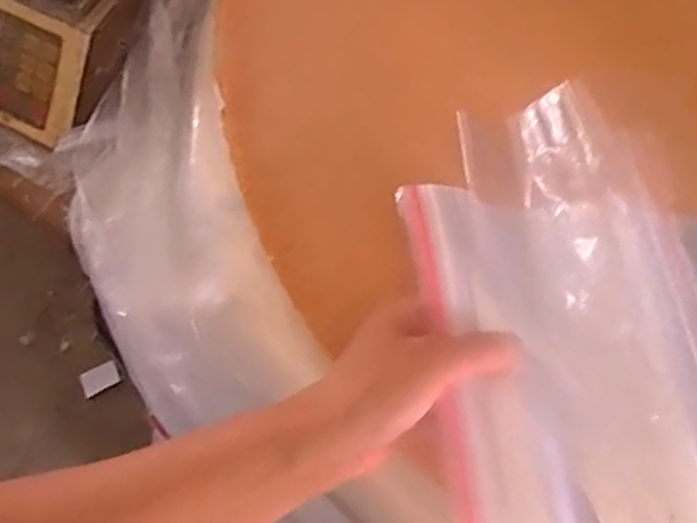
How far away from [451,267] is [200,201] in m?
0.18

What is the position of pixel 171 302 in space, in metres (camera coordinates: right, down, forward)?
(-0.118, 0.026, 0.493)

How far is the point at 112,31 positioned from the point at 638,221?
39.7cm

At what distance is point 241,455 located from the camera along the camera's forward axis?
13.66 inches

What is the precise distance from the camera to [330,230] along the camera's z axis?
46.1 centimetres

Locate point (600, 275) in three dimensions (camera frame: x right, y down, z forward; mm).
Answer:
(145, 7, 435)

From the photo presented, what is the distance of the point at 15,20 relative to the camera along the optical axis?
0.55 meters

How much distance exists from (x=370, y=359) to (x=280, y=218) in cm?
13.0

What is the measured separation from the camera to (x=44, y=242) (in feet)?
3.49

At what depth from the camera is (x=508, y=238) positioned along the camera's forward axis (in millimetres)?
432

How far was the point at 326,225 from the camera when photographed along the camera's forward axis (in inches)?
18.18

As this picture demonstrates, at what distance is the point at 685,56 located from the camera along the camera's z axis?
20.46 inches

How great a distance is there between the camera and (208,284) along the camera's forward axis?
0.48 m

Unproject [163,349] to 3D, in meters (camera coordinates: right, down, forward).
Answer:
(-0.121, 0.056, 0.483)

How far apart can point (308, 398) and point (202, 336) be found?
0.472 ft

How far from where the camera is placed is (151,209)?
0.52 m
